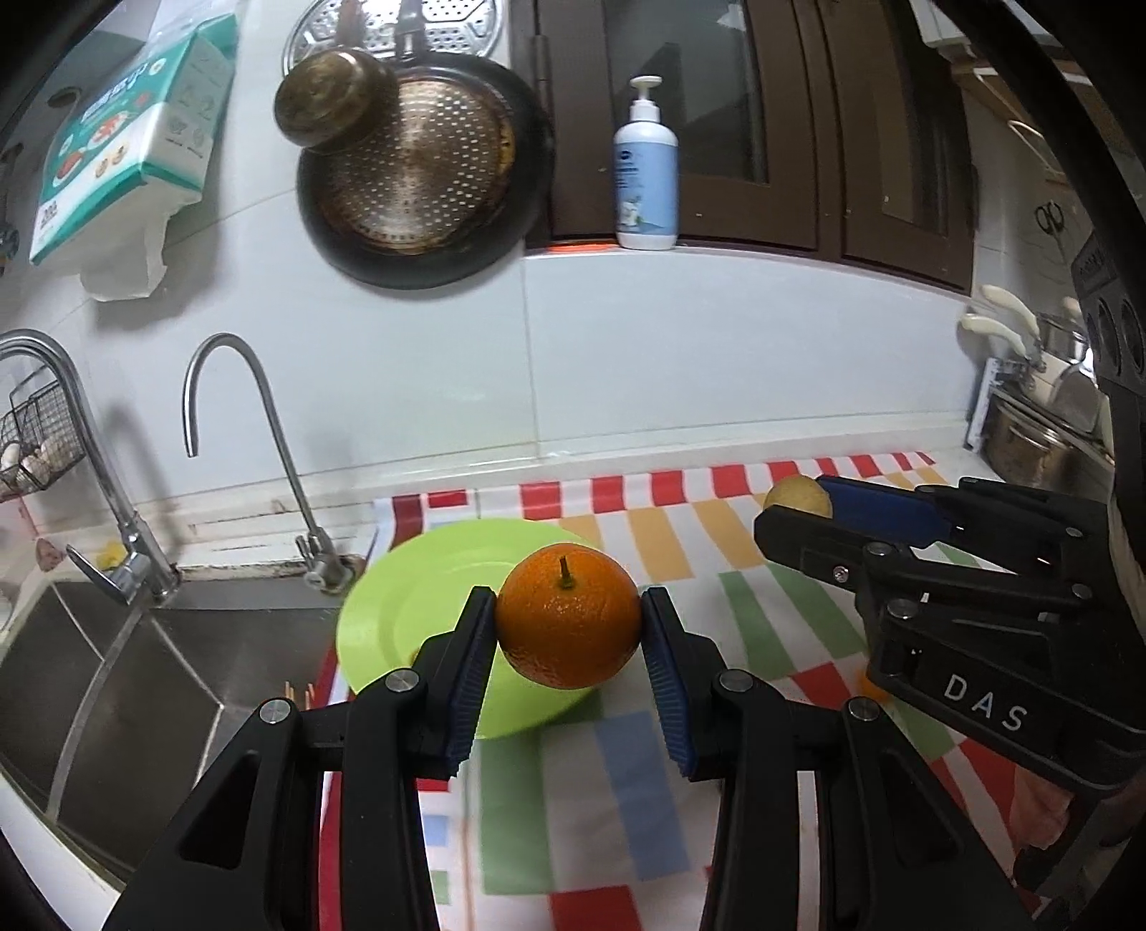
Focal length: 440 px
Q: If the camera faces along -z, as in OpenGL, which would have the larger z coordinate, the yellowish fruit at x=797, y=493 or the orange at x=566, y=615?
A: the orange
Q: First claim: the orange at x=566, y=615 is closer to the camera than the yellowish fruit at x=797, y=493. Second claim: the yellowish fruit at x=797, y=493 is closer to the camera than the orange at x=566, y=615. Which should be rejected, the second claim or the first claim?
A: the second claim
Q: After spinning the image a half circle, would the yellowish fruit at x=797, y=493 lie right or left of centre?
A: left
